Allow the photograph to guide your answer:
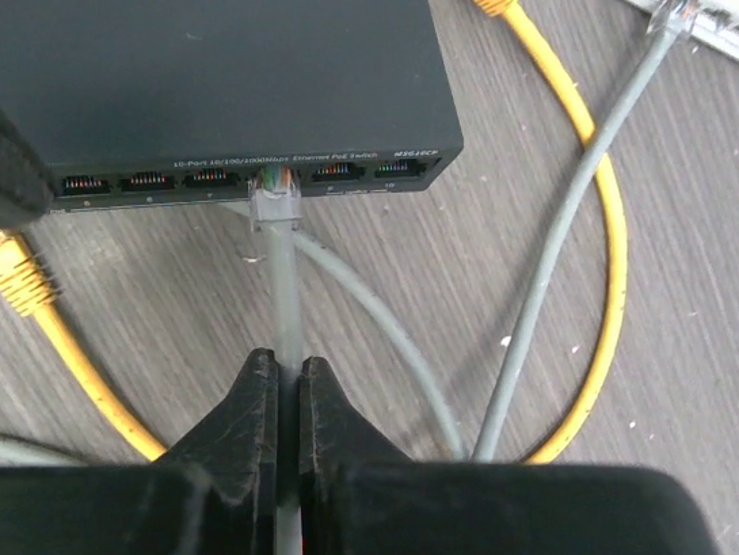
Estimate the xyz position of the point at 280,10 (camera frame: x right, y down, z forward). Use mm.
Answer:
(-21, -62, 137)

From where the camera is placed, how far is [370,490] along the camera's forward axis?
3.3 centimetres

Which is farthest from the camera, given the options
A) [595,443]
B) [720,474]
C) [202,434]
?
[720,474]

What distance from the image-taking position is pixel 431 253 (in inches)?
8.39

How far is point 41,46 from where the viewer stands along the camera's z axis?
121 mm

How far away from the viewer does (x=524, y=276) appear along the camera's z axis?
0.227 m

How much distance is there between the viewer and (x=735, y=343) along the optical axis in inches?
10.39

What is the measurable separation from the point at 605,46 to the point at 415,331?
125 millimetres

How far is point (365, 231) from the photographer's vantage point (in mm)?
204

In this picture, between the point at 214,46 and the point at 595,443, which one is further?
the point at 595,443

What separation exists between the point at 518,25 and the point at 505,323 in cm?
10.4

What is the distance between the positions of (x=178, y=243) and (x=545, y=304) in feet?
0.453

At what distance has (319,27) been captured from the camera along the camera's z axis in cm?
13.8

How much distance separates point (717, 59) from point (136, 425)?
0.831 ft

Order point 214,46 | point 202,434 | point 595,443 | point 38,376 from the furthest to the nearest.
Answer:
point 595,443
point 38,376
point 214,46
point 202,434

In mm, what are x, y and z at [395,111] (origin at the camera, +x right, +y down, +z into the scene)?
(6, -38, 138)

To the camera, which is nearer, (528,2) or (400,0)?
(400,0)

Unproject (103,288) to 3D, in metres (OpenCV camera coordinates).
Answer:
(-0.084, 0.003, 0.177)

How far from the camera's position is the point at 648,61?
226mm

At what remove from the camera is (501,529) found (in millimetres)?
33

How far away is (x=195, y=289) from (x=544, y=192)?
13.1 cm

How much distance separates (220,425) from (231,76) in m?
0.080

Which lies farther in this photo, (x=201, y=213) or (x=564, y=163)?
(x=564, y=163)
